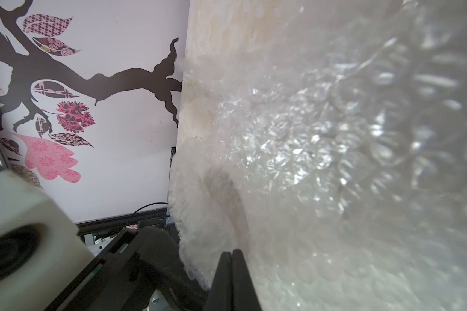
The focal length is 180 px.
(1) How far should I advance the hand so its fingertips are level with the bubble wrap seen at (358,210)?
a: 4 cm b: 7 cm
Solution: a
(2) The gripper needs to line up with the bubble wrap seen at (358,210); what side-to-side move does that take?
a: right 9 cm b: left 9 cm
Solution: a
